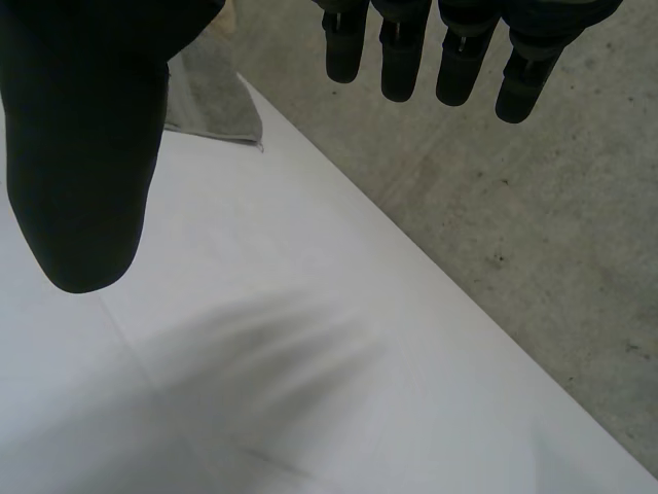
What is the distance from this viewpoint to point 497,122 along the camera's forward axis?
24.45 inches

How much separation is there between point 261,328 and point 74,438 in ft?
0.44

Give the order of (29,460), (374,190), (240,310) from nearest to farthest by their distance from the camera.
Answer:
1. (29,460)
2. (240,310)
3. (374,190)

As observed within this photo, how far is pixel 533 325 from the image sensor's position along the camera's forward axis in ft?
2.03

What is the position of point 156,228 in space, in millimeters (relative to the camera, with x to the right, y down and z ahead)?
(-132, -11, 316)

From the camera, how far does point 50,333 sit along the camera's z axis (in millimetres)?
204

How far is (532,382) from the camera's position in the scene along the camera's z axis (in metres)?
0.52

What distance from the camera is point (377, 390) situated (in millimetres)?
311

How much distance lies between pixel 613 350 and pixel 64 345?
65.6 centimetres

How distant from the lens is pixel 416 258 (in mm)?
626

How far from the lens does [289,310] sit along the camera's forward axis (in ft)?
1.06

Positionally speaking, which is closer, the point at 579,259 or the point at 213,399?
the point at 213,399

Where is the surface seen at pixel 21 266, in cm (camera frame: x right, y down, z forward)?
(-17.1, 1.3, 22.6)

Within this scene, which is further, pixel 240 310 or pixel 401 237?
pixel 401 237

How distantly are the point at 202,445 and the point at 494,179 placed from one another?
57.2cm

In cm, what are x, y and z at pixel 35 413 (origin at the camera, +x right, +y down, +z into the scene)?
(-12.7, 7.4, 17.5)

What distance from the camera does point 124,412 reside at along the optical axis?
0.642 feet

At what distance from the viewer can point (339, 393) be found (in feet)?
0.94

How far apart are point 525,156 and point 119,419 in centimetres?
61.2

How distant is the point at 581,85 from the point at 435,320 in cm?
39.5

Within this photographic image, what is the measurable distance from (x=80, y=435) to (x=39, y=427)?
0.054ft

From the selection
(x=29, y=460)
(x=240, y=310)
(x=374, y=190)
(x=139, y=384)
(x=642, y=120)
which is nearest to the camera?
(x=29, y=460)

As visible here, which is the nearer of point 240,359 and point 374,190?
point 240,359
